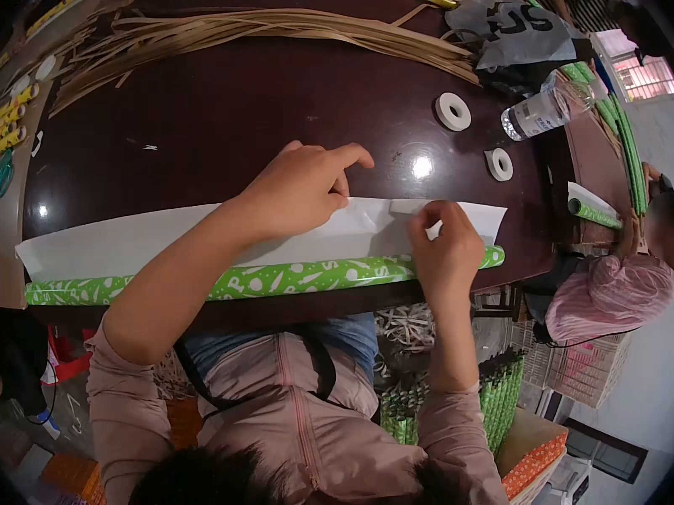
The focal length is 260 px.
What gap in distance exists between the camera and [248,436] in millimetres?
192

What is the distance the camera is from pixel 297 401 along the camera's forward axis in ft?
0.841

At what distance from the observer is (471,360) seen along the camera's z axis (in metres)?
0.292

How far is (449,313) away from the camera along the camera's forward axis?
254mm

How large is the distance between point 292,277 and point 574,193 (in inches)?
18.78

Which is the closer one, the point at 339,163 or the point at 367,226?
the point at 339,163

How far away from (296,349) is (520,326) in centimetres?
154.8

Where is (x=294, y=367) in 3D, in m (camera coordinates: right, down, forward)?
(-0.059, 0.160, 0.333)

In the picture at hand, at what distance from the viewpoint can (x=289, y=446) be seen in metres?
0.197

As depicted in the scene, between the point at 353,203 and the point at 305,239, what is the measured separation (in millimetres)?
65

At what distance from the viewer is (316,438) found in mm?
214

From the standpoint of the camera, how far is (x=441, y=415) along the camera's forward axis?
282mm

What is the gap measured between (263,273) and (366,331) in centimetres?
32.1

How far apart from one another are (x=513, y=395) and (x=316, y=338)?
926mm

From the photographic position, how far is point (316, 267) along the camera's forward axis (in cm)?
25.5

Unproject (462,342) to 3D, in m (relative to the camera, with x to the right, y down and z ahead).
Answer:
(0.149, 0.107, 0.270)

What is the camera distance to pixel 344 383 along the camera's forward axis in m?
0.347

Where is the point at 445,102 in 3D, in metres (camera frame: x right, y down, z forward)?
(0.160, -0.221, 0.311)

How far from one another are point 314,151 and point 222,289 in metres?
0.153
